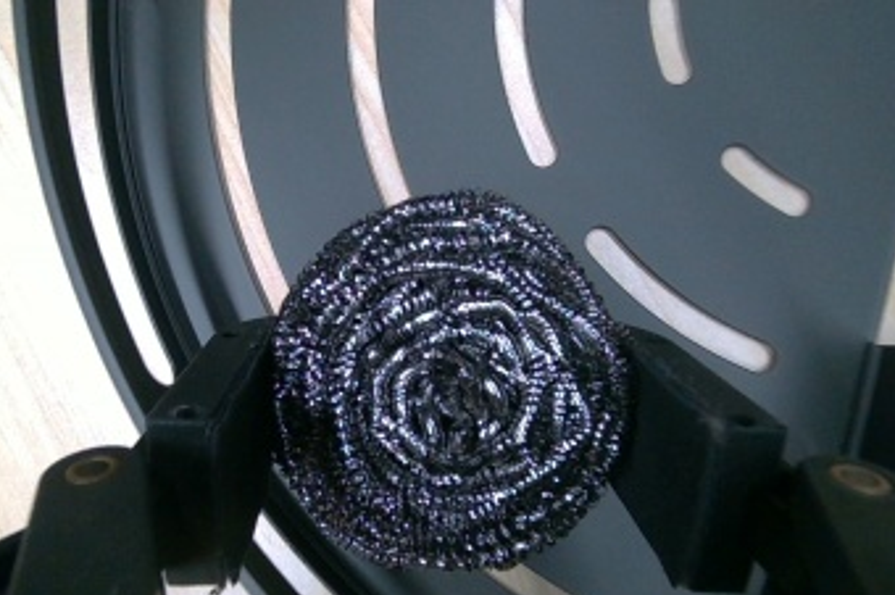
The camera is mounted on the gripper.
* **est. distance the round steel-wool scourer at (451, 383) to the dark quarter-round slotted shelf tray at (743, 146):** 126 mm
* **required jaw opening for the round steel-wool scourer at (451, 383):** 47 mm
